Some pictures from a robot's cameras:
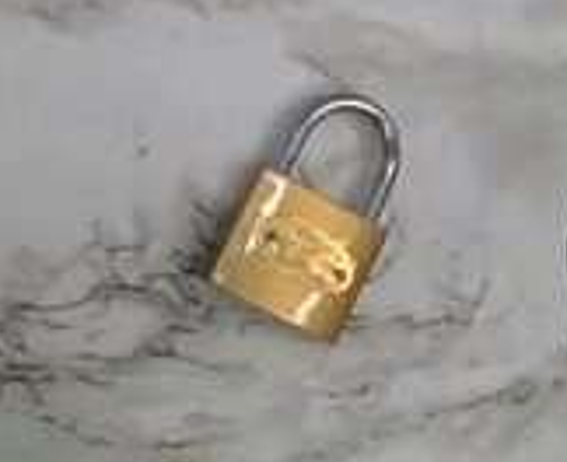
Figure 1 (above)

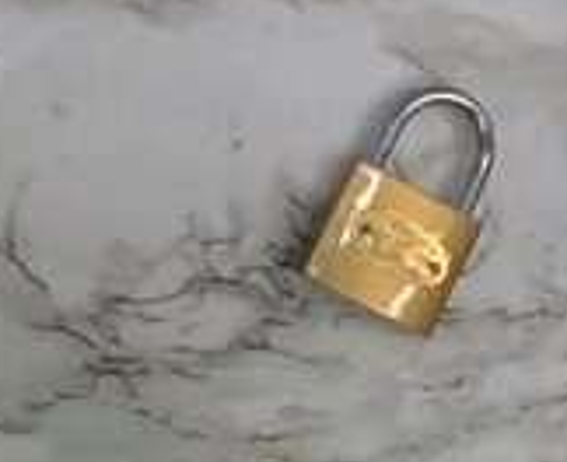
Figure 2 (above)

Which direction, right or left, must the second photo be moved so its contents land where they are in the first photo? left
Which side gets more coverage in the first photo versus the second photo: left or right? right
